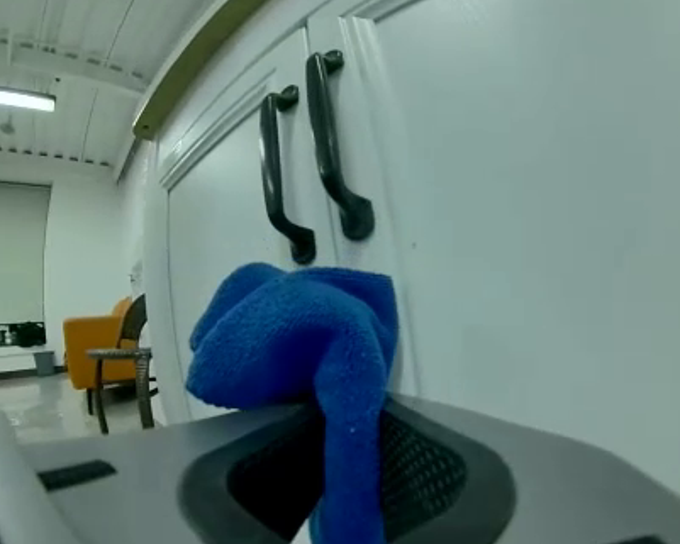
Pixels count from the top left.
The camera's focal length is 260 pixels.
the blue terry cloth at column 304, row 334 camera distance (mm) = 86
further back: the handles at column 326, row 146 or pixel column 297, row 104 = pixel column 297, row 104
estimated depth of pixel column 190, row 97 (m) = 0.26
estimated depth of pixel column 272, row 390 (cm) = 9
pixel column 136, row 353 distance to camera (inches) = 17
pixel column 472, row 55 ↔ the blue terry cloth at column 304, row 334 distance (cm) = 15
